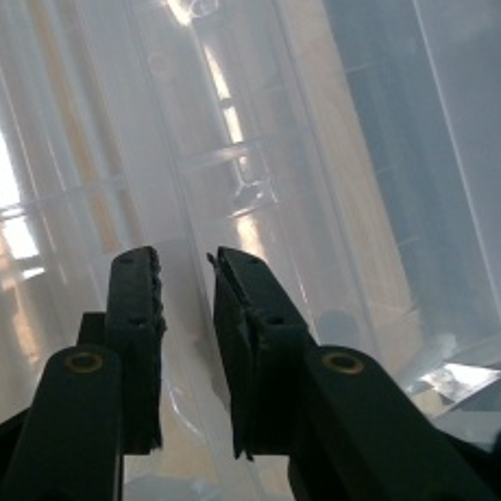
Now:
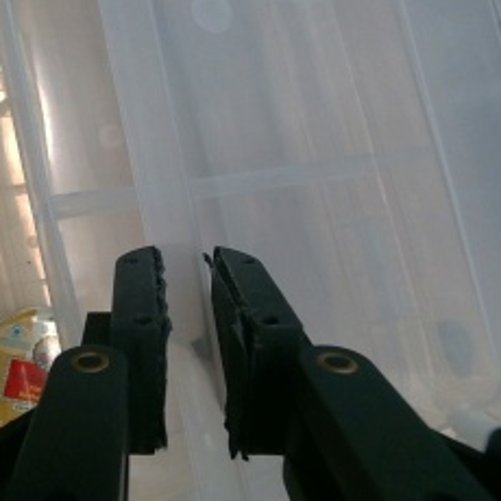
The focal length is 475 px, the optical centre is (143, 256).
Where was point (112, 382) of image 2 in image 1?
on the gripper
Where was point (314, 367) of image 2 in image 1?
on the gripper
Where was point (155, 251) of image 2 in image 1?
on the gripper
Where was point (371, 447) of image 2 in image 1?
on the gripper
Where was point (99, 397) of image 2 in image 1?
on the gripper
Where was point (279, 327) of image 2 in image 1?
on the gripper
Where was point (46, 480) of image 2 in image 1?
on the gripper
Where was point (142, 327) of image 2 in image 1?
on the gripper
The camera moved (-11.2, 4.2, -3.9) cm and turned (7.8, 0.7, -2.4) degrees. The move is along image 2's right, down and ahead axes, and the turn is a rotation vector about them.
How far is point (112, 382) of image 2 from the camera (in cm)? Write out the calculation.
Same point in image 1: it moves with the camera, so can't triangulate
Depth by eye ≈ 6.7 cm
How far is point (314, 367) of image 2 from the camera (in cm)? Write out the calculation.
Same point in image 1: it moves with the camera, so can't triangulate
Depth by eye ≈ 7.0 cm
